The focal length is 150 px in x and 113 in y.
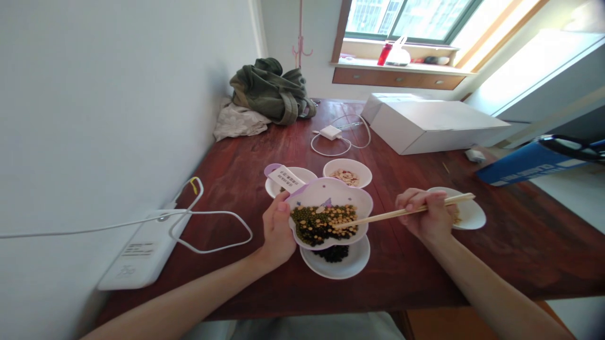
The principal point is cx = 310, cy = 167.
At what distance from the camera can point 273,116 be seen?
57.1 cm

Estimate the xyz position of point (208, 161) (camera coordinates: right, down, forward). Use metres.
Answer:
(-0.295, -0.022, 0.434)

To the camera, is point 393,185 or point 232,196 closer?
point 232,196

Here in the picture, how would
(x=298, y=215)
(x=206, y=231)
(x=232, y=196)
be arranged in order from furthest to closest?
(x=232, y=196) > (x=206, y=231) > (x=298, y=215)

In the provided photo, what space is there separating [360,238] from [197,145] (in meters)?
0.497

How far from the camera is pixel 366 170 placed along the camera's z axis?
0.380 m

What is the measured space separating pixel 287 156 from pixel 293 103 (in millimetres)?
273

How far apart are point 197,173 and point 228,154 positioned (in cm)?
10.8

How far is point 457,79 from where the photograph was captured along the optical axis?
1.641 metres

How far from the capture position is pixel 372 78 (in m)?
1.589

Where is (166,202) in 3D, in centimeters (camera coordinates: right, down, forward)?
(-31.0, 10.1, 32.2)

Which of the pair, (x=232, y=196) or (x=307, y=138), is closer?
(x=232, y=196)

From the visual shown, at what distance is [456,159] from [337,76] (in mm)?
1585

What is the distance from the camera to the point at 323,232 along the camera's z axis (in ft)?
0.823

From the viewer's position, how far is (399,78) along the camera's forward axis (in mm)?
1598

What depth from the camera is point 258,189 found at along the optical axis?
0.376 metres

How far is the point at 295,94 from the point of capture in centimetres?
60.7

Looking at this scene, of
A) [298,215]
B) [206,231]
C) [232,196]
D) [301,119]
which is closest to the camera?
[298,215]

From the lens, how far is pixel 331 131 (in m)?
0.528

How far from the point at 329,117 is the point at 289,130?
0.223 metres

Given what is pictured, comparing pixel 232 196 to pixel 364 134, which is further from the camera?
pixel 364 134

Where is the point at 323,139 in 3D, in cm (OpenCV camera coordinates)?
(4.9, -13.1, 54.0)

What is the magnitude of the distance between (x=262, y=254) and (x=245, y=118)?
20.00 inches
